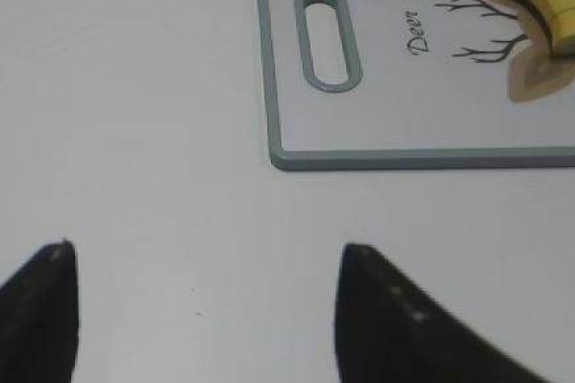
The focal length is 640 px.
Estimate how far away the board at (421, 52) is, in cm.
43.9
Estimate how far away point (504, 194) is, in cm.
38.5
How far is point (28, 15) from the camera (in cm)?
51.7
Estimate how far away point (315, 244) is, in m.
0.37
